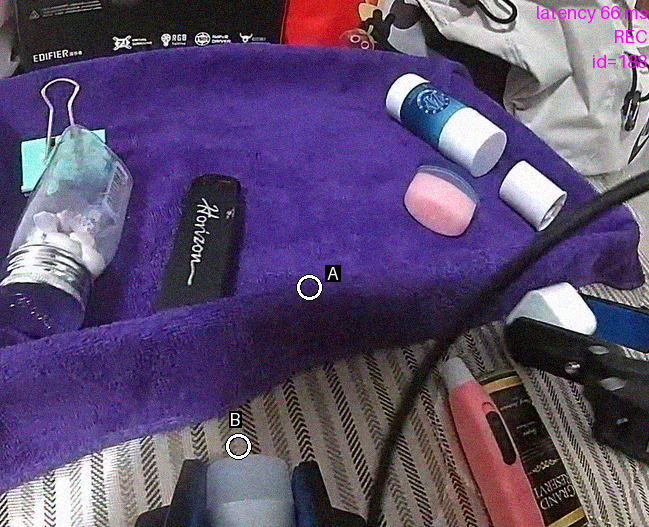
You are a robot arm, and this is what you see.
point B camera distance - 12.4cm
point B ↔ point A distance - 5.2cm
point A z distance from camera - 12.5cm
